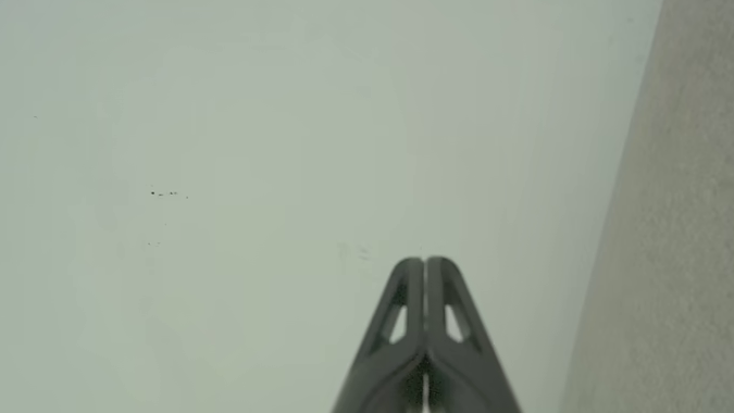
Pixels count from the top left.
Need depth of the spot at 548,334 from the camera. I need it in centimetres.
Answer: About 74.0cm.
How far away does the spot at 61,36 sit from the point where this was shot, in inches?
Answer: Roughly 23.4in.
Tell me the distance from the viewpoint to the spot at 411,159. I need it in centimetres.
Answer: The spot at 411,159 sits about 62.8cm away.
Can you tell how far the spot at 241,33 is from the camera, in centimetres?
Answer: Roughly 58.4cm.
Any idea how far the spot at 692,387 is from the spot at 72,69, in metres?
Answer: About 0.652m, straight-line.
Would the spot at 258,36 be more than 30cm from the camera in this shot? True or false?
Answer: true
